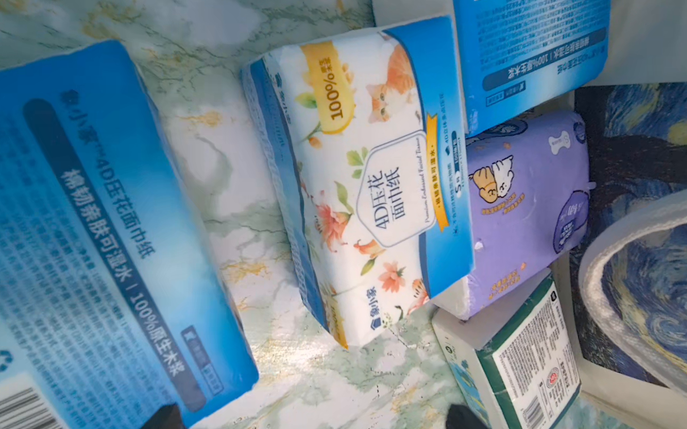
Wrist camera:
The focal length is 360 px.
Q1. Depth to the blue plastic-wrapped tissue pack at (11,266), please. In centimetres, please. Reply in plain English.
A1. The depth is 10.0 cm.

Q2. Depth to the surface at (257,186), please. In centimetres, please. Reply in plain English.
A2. The depth is 20.2 cm.

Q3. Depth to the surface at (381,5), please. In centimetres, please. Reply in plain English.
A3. The depth is 21.3 cm.

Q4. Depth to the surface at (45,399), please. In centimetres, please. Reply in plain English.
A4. The depth is 11.2 cm.

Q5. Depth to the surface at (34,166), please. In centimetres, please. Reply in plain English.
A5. The depth is 9.9 cm.

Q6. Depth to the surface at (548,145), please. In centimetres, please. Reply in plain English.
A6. The depth is 24.9 cm.

